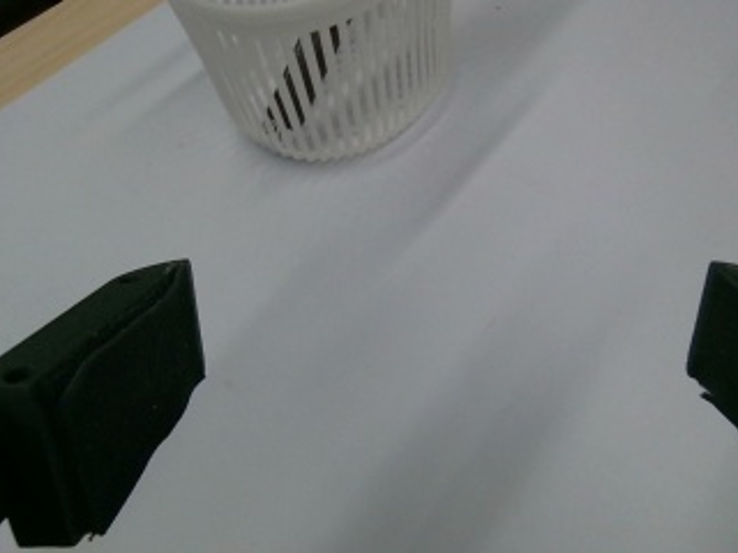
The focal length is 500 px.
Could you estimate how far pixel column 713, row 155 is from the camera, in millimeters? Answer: approx. 238mm
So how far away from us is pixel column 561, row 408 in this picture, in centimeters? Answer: approx. 19cm
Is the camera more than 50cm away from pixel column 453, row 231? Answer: no
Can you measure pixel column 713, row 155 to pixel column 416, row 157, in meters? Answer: approx. 0.15m
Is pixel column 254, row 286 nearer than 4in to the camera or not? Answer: no
